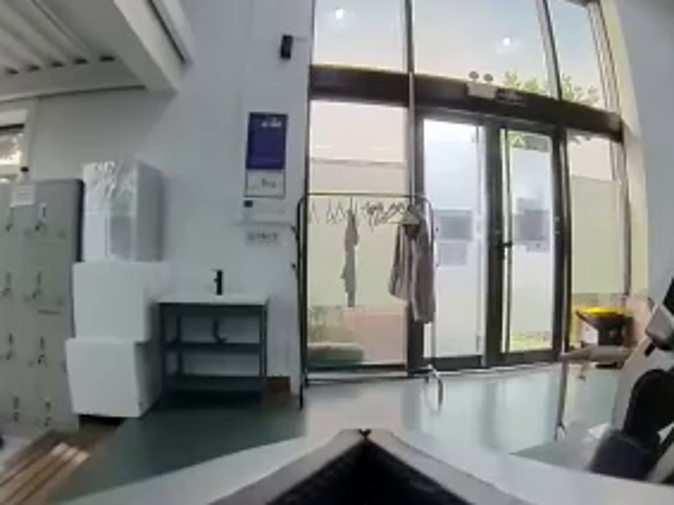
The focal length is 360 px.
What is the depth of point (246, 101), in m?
2.496
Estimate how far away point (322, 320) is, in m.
2.793
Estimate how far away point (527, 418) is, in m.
2.118
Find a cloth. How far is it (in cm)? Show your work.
Location: (410, 282)
Edge pixels: (408, 218), (412, 318)
Apparent span = sqrt((412 - 408)**2 + (318 - 218)**2) = 100 px
Physical span ~ 74.7 cm
Depth = focal length * physical span / apparent span = 360 * 74.7 / 100 = 268.9 cm
